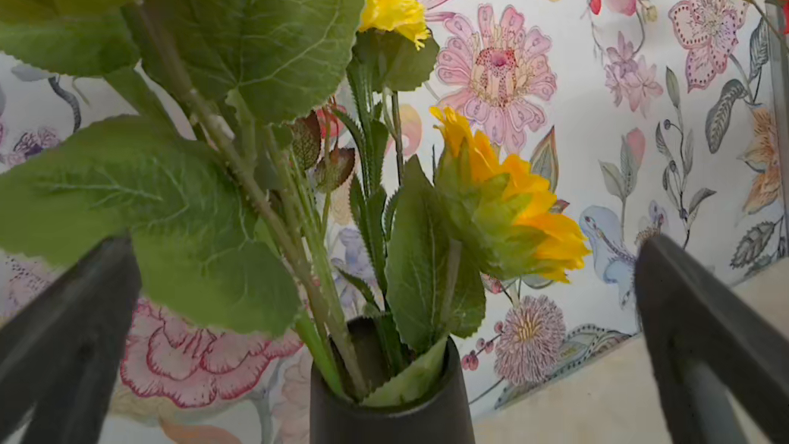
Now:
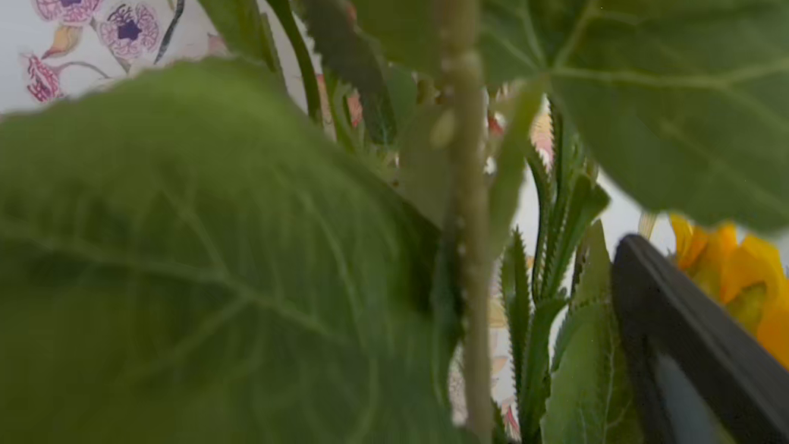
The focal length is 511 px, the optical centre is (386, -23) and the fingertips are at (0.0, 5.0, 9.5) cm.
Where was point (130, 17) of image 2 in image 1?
[34, 141]
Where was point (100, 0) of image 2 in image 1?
[3, 136]
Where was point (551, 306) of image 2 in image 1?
[378, 204]
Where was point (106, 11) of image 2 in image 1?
[10, 144]
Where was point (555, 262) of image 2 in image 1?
[374, 178]
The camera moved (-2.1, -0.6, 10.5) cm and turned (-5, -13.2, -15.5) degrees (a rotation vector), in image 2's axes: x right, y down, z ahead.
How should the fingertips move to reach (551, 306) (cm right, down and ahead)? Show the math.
In image 1: (378, 204)
Lens distortion: small
With the camera's turn undone = (378, 204) rotated by (5, 13.2, 15.5) degrees = (440, 160)
Parallax in y = 160 - 306 = -146 px
Pixels from centre = 160 - (-23) = 183 px
Depth = (focal length · move down - pixels from centre · move ahead) / parallax = (511 · (-0.6) - 183 · 10.5) / (-146) = (-306.6 - 1921.5) / (-146) = -2228.1 / (-146) = 15.3 cm
Right of the camera ≈ 5.0 cm
Down from the camera ≈ 9.2 cm
Offset = (right, down, depth) - fingertips = (5.0, 9.2, 15.3) - (0.0, 5.0, 9.5) = (5.0, 4.2, 5.8) cm
Between the fingers? no
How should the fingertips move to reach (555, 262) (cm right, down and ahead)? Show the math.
In image 1: (374, 178)
Lens distortion: small
With the camera's turn undone = (374, 178) rotated by (5, 13.2, 15.5) degrees = (443, 136)
Parallax in y = 136 - 262 = -126 px
Pixels from centre = 136 - (-23) = 159 px
Depth = (focal length · move down - pixels from centre · move ahead) / parallax = (511 · (-0.6) - 159 · 10.5) / (-126) = (-306.6 - 1669.5) / (-126) = -1976.1 / (-126) = 15.7 cm
Right of the camera ≈ 5.2 cm
Down from the camera ≈ 8.2 cm
Offset = (right, down, depth) - fingertips = (5.2, 8.2, 15.7) - (0.0, 5.0, 9.5) = (5.2, 3.2, 6.2) cm
Between the fingers? no
